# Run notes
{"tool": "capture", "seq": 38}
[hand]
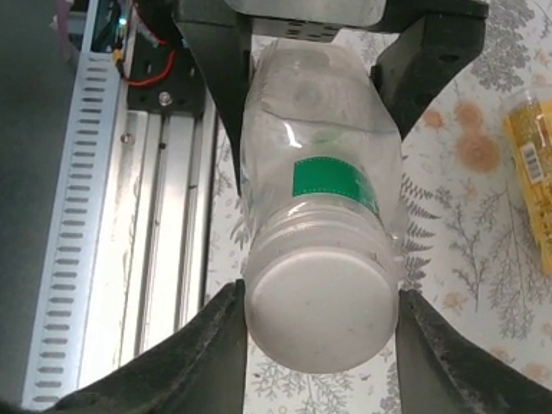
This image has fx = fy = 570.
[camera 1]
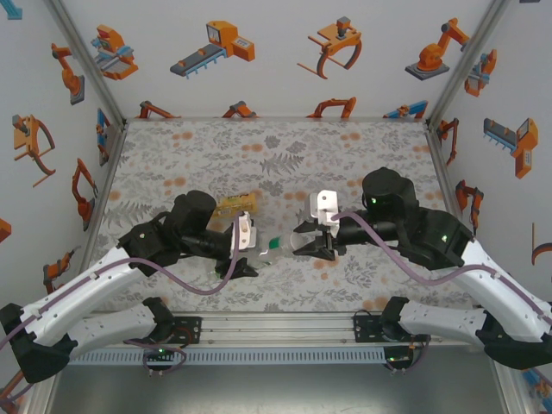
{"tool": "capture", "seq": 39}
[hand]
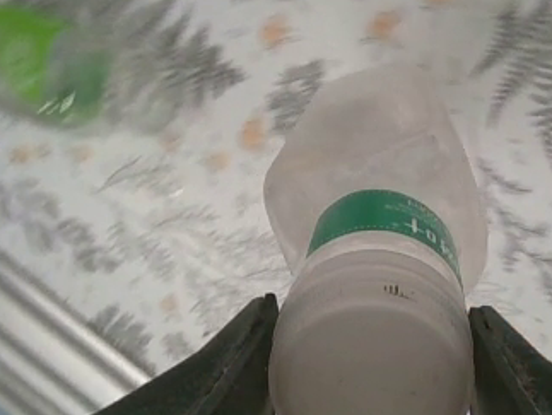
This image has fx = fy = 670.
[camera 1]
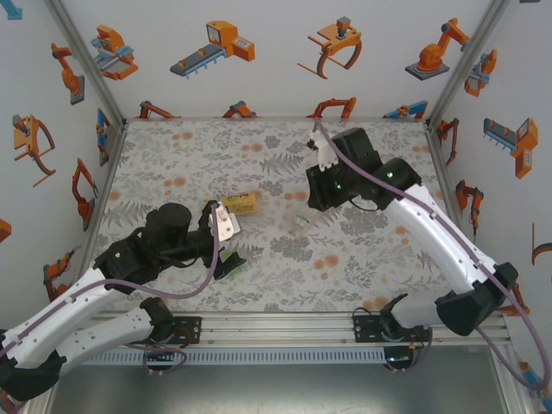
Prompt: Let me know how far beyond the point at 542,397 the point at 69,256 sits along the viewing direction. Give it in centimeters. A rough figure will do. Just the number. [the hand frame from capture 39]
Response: 36

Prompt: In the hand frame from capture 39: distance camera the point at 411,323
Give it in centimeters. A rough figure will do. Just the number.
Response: 12

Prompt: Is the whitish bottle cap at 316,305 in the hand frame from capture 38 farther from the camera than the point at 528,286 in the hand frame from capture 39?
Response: no

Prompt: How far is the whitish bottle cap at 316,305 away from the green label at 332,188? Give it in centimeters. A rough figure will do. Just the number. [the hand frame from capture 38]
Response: 4

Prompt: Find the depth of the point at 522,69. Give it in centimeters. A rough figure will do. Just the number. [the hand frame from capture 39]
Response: 35

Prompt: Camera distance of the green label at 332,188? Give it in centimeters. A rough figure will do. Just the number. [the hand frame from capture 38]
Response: 16

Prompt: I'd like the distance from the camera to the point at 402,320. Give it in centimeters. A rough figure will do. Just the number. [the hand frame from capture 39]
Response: 12

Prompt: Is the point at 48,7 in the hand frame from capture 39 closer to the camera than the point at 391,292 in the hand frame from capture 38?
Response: no

